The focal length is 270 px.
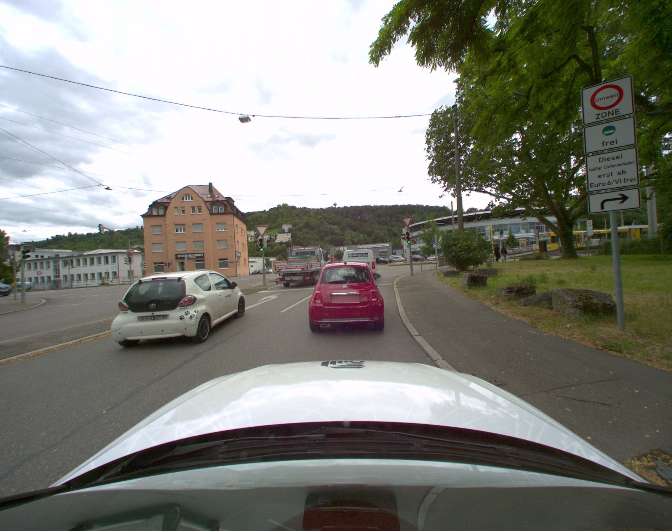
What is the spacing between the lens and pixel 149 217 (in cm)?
4769

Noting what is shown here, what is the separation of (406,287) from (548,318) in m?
6.43

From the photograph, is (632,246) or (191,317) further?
(632,246)

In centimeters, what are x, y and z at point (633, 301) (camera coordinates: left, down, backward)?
(-653, 77, -578)

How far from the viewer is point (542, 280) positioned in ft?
32.5

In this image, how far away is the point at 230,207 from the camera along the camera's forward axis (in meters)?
51.7

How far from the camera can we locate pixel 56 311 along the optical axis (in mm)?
11905

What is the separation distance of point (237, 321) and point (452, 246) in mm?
13716

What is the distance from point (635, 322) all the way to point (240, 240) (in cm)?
5735

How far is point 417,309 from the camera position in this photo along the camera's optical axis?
7110 mm

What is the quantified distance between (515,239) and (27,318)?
7684 centimetres

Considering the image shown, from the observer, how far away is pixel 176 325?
16.0ft

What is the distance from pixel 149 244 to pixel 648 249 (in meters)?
65.4

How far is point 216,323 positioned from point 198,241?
1911 inches

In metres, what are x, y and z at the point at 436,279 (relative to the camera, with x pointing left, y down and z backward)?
(-5.23, 0.70, -13.85)

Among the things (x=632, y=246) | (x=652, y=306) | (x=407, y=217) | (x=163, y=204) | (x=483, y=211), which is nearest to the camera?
(x=652, y=306)

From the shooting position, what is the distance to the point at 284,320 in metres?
7.06

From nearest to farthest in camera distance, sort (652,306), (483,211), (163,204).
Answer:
(652,306) < (163,204) < (483,211)

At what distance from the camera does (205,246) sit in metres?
48.8

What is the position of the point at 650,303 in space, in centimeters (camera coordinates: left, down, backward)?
(-655, 78, -548)

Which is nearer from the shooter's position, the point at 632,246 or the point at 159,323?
the point at 159,323

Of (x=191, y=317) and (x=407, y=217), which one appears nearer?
(x=191, y=317)

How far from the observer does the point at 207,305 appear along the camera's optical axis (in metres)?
5.64
